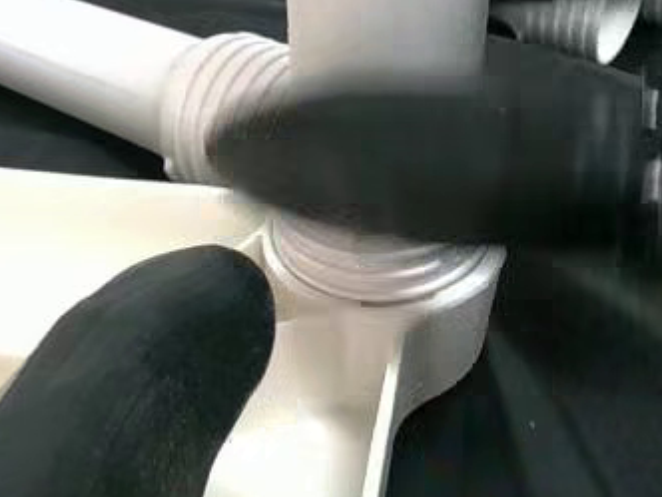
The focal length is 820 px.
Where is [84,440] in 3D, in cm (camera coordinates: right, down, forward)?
(-1.8, 1.5, 6.4)

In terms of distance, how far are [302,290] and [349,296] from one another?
0.42 inches

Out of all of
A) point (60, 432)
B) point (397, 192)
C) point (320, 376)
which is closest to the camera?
point (60, 432)

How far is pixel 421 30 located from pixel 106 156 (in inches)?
6.96

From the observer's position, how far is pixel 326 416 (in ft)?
0.609

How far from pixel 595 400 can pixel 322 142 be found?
125 mm

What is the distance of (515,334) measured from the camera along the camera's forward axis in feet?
0.729

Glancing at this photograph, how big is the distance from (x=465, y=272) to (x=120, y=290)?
0.317ft

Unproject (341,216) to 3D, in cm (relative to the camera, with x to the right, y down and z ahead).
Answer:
(0.2, -0.5, 12.0)

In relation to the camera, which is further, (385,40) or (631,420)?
(631,420)

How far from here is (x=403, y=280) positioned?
0.163 meters

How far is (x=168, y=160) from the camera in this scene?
236mm

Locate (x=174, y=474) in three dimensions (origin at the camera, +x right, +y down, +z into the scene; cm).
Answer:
(-1.4, 2.0, 7.4)

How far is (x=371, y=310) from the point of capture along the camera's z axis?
168 millimetres

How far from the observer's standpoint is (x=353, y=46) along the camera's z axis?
0.134 meters

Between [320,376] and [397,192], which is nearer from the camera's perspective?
[397,192]

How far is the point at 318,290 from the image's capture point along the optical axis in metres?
0.170

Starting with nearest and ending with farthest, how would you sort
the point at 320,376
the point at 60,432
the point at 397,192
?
1. the point at 60,432
2. the point at 397,192
3. the point at 320,376

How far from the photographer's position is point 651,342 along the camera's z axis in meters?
0.217

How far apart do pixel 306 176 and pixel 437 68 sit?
31mm

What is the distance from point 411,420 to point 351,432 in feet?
0.083

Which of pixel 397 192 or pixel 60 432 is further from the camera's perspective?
pixel 397 192

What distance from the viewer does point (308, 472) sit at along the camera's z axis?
179mm
